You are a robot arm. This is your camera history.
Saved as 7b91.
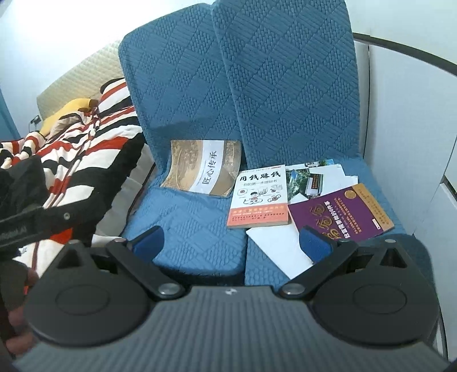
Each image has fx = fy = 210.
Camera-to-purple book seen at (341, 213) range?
~16.5 inches
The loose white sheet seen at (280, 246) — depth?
~16.4 inches
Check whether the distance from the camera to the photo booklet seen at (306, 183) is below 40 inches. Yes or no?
yes
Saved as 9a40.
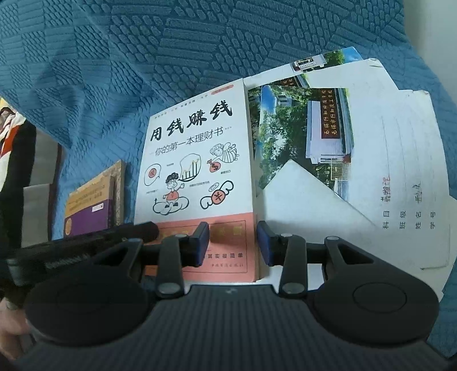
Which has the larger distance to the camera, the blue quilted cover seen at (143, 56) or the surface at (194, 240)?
the blue quilted cover seen at (143, 56)
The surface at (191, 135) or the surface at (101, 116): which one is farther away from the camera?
the surface at (101, 116)
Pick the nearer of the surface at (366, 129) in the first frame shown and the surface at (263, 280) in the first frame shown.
the surface at (263, 280) in the first frame shown
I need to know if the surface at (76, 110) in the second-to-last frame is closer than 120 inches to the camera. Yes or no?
yes
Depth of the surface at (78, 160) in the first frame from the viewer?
~25.5 inches
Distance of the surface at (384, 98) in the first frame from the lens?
~17.5 inches
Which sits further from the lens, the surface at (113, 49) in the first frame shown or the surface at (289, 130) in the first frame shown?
the surface at (113, 49) in the first frame shown
